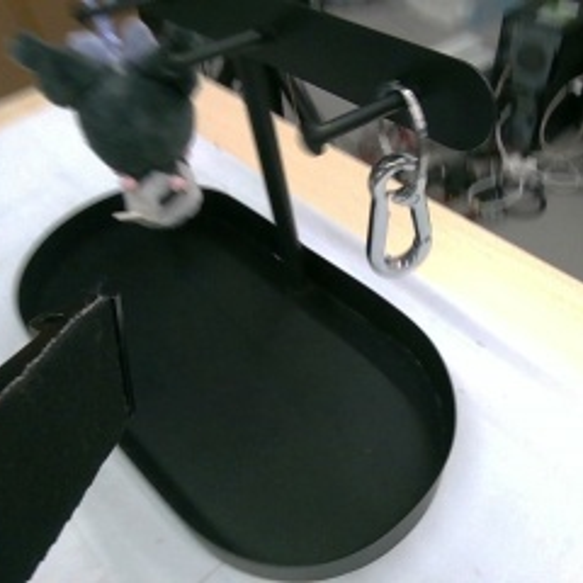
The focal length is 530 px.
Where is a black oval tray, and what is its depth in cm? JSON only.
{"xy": [292, 431], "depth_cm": 28.4}
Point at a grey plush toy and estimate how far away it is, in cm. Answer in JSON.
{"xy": [112, 78], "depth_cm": 28.1}
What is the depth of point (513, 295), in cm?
36.0
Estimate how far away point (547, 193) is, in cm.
137.4
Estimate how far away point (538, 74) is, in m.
1.320
